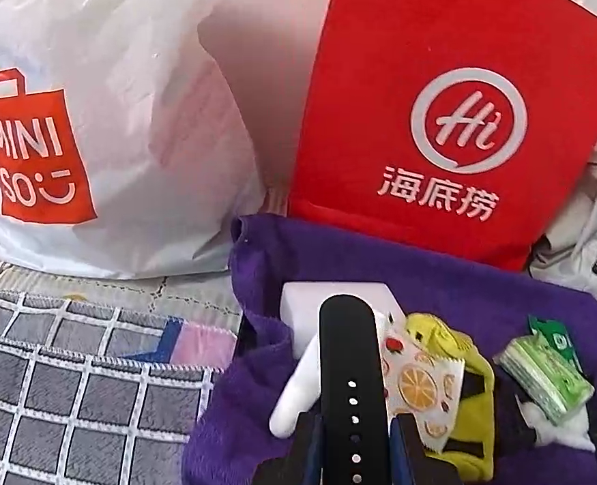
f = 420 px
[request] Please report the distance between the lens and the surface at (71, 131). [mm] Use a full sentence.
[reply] The depth of the surface at (71, 131) is 196 millimeters.
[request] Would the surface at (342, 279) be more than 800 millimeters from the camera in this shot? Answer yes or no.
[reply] no
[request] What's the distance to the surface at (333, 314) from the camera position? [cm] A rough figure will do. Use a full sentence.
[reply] From the viewpoint of this photo, the surface at (333, 314) is 15 centimeters away.
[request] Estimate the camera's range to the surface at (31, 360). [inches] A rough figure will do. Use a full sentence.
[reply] From the lens, the surface at (31, 360) is about 9 inches away.
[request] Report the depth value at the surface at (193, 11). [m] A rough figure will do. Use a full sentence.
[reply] The range from the camera to the surface at (193, 11) is 0.19 meters.
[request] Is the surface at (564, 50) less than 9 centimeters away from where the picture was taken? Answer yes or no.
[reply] no
